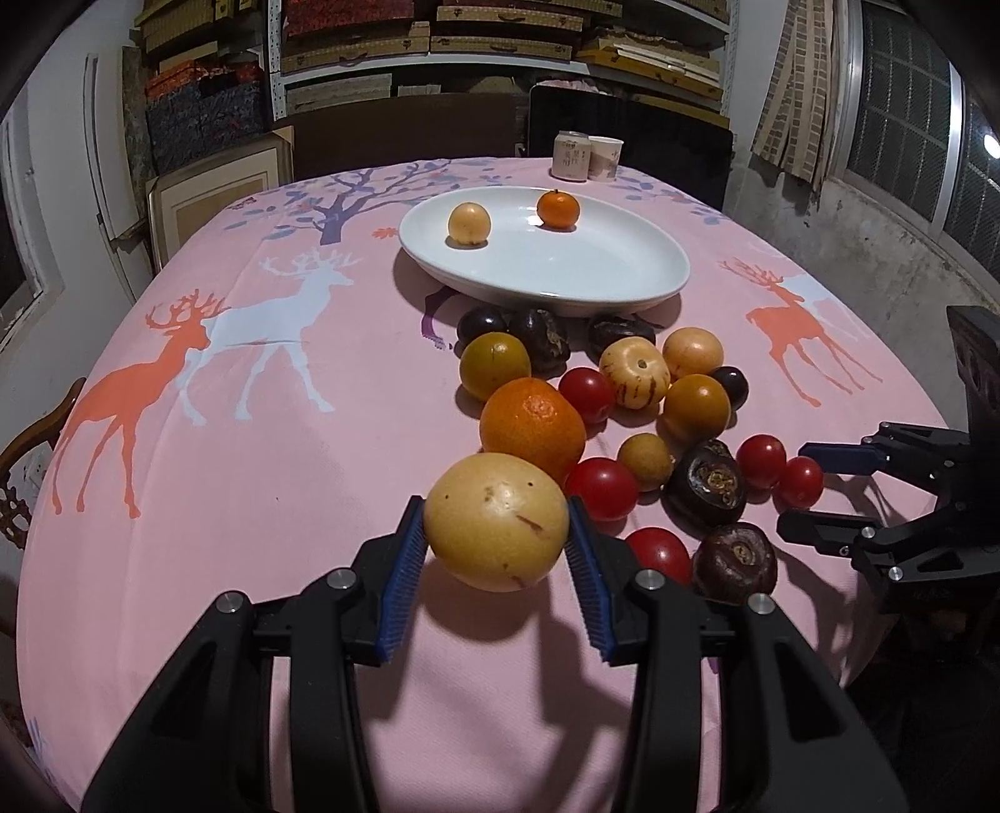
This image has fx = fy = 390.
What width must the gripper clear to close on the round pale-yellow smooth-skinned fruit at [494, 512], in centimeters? I'd estimate 4.0 centimeters.
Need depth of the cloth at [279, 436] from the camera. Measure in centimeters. Estimated at 18.0 centimeters.
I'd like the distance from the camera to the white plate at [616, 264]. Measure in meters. 0.328 meters or so.
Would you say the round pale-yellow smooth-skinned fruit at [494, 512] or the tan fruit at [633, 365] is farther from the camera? It's the tan fruit.
